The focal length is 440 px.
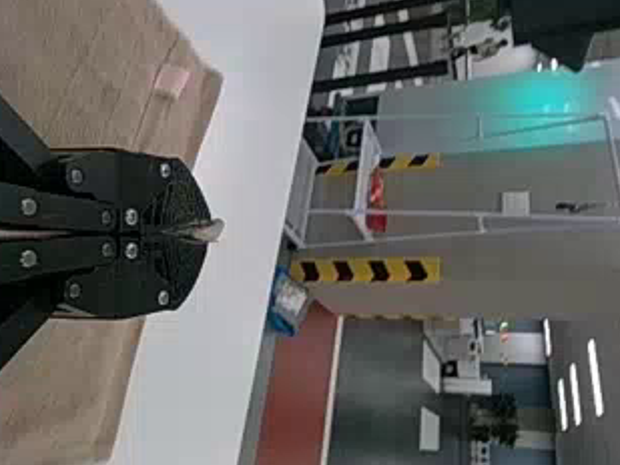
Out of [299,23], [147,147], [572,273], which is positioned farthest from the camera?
[572,273]

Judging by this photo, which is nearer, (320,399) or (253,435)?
(253,435)

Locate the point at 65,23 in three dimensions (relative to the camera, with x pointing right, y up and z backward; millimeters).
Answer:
(-150, 129, -282)

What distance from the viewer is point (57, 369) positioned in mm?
276

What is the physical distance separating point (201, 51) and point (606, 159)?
2.175 metres

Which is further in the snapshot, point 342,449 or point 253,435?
point 342,449

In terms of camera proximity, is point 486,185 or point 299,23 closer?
point 299,23

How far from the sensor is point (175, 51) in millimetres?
369

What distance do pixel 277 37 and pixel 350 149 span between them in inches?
81.66

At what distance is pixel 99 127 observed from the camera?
300 mm

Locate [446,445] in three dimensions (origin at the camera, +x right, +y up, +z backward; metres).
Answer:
(2.628, -4.112, -8.127)

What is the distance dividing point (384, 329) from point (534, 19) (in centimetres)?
314.6

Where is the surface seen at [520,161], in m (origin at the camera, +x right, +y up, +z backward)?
(1.076, 0.364, -2.122)

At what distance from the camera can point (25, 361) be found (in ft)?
0.846

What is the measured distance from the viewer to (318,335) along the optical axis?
2.738 m

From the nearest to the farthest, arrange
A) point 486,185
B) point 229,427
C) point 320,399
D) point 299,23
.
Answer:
point 229,427, point 299,23, point 486,185, point 320,399

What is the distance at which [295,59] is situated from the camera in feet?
1.978

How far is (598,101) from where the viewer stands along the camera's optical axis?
2.201 metres

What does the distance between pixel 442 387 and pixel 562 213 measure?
7.178 m

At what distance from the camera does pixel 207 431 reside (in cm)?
40.2

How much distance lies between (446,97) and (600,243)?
124.5 centimetres

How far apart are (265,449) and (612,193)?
202.1 centimetres

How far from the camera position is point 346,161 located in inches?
99.73
